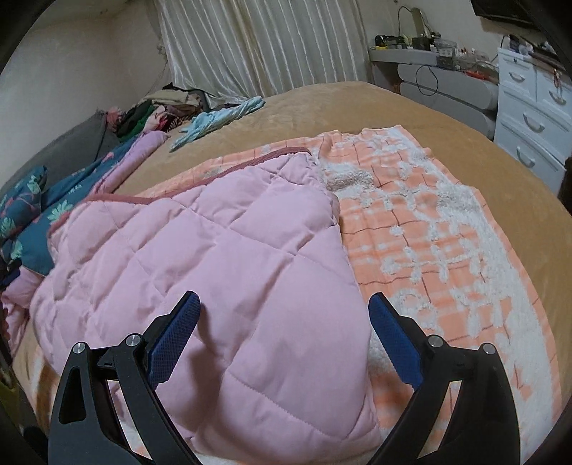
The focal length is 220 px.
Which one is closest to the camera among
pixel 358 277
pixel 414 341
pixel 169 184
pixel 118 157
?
pixel 414 341

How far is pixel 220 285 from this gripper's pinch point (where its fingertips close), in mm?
42

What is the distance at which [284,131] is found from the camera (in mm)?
592

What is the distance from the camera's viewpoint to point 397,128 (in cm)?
42.9

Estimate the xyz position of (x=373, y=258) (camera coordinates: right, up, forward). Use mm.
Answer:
(94, -25, 217)

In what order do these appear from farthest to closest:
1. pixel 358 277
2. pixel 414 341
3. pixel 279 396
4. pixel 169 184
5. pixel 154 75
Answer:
pixel 154 75, pixel 169 184, pixel 358 277, pixel 279 396, pixel 414 341

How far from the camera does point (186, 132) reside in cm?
116.7

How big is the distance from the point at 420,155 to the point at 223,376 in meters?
0.423

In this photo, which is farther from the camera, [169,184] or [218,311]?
[169,184]

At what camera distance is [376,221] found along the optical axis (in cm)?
25.1

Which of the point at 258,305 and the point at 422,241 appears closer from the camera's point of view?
the point at 258,305

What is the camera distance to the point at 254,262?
141 millimetres

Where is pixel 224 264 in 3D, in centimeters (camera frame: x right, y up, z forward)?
(-4.0, -2.0, 14.4)

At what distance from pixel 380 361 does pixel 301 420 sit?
82mm

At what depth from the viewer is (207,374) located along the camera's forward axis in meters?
0.100

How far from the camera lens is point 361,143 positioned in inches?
15.92

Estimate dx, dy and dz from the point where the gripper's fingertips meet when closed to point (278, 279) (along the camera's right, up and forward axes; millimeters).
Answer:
(-5, 10, 2)

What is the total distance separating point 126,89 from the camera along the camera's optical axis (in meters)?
1.783

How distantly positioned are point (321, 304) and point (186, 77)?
2.799 meters

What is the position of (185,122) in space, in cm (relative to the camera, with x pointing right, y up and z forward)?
(-97.1, 110.7, 179.9)

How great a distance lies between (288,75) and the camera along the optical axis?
1.992m

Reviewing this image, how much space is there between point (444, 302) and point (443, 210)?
5.32 inches

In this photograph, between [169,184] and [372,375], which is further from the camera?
[169,184]

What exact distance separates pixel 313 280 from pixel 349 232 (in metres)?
0.139

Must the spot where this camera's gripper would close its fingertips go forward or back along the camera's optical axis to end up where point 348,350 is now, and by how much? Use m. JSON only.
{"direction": "back", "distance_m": 0.027}

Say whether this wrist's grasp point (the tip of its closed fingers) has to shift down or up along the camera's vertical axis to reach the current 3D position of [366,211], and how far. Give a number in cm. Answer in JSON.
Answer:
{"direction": "up", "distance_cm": 6.6}

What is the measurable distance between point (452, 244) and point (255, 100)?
3.866 ft
